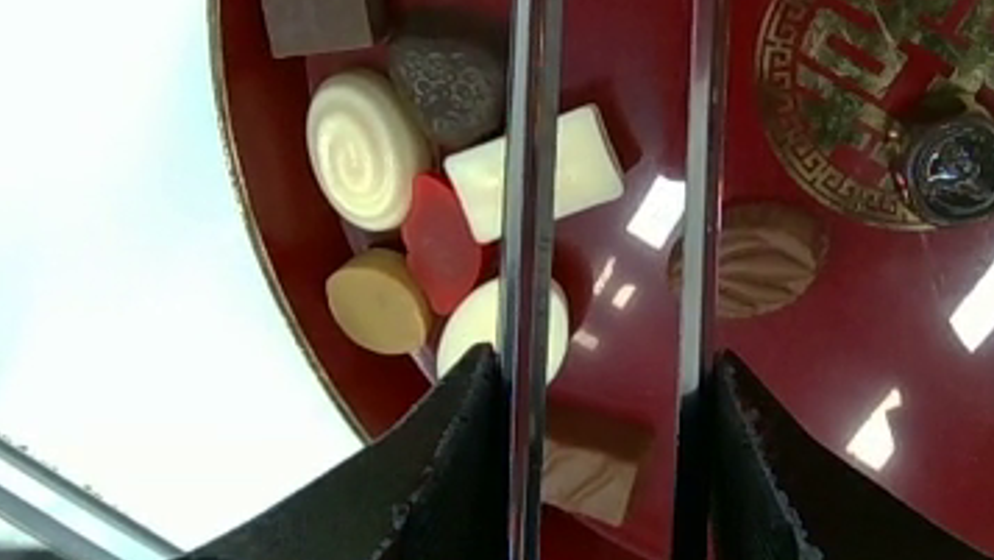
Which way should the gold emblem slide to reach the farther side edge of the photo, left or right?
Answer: left
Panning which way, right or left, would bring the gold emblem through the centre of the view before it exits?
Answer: right
